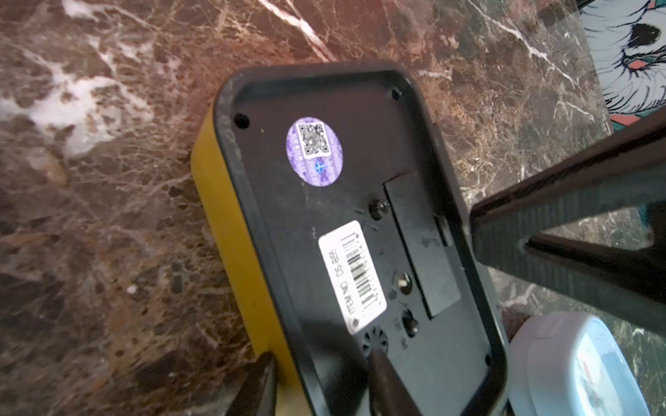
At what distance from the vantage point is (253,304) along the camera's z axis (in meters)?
0.09

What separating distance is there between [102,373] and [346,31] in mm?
188

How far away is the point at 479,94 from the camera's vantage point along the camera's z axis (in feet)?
0.85

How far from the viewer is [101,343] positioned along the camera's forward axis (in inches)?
3.45

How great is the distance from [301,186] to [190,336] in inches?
2.48

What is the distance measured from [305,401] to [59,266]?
0.08 m

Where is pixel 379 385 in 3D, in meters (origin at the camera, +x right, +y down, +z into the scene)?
(0.012, 0.044, 0.080)

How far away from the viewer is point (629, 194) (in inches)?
3.29

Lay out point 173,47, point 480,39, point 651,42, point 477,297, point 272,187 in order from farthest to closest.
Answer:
point 651,42, point 480,39, point 477,297, point 173,47, point 272,187

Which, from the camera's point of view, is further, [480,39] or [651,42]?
[651,42]

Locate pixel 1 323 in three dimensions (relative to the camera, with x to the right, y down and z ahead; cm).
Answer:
(-9.0, 2.9, 7.6)

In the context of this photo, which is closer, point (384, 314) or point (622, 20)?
point (384, 314)

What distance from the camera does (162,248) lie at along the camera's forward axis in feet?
0.33

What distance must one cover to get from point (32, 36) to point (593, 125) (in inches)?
24.03

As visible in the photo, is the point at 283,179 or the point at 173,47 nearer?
the point at 283,179

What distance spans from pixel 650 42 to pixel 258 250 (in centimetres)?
78.0

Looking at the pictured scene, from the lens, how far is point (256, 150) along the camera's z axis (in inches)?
3.57

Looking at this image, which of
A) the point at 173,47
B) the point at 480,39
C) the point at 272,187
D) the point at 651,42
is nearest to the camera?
the point at 272,187

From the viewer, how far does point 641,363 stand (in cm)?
37.4

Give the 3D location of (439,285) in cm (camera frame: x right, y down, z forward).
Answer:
(4.4, 3.0, 12.5)

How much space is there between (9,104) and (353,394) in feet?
0.44

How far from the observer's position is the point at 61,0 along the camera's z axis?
95 millimetres

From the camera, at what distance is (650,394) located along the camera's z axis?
37.1 cm
